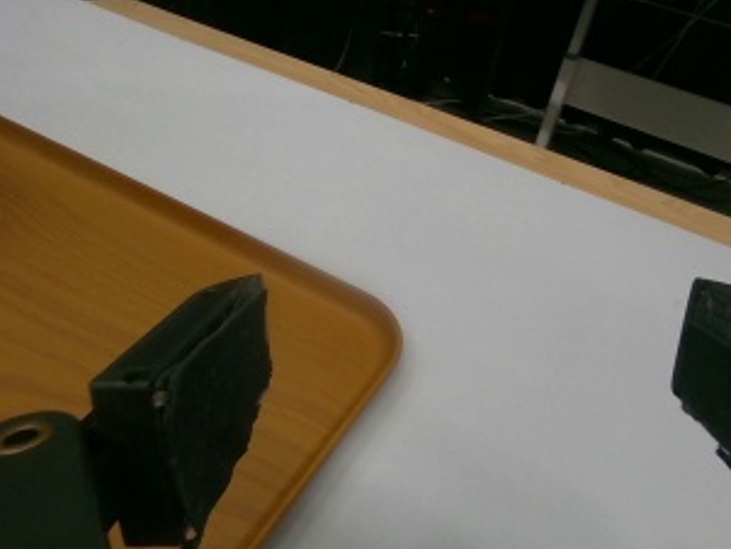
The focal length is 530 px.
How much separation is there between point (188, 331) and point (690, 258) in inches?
14.91

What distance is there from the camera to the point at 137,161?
36.5 centimetres

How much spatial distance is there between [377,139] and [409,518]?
310 mm

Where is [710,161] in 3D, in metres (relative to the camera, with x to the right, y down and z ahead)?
(1.279, -0.421, 1.835)

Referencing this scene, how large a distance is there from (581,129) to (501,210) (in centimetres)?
187.5

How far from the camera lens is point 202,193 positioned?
0.345 metres

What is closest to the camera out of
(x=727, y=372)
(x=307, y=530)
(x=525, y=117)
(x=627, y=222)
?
(x=727, y=372)

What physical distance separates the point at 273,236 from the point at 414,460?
0.160m

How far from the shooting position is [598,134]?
6.569ft

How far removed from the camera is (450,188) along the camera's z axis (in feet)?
1.272

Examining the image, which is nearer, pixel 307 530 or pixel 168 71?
pixel 307 530

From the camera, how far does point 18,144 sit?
356 mm

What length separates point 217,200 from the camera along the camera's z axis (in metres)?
0.340

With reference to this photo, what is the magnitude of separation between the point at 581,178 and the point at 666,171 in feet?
5.514

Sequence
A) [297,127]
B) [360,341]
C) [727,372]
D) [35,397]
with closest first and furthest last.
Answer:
[727,372] < [35,397] < [360,341] < [297,127]

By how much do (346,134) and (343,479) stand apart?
0.298m

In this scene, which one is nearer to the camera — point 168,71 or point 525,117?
point 168,71

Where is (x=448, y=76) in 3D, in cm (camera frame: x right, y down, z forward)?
(26.7, -63.4, 167.8)

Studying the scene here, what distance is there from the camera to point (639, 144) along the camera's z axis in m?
1.954

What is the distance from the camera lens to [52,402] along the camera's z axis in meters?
0.220

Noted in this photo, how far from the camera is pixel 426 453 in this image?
0.715 ft

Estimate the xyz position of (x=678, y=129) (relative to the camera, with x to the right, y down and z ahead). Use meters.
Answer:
(0.868, -0.402, 1.381)

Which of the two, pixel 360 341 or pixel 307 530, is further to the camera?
pixel 360 341
